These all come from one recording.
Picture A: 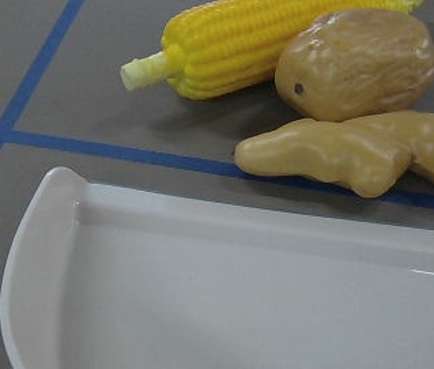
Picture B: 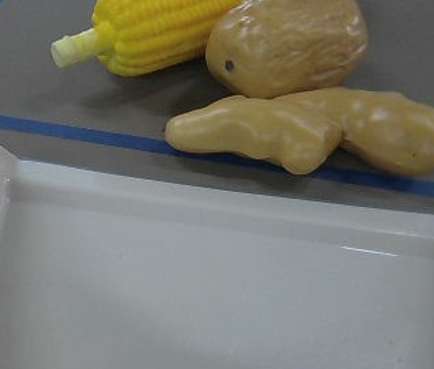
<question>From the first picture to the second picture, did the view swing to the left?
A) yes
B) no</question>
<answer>B) no</answer>
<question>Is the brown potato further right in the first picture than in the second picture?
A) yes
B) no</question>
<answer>A) yes</answer>
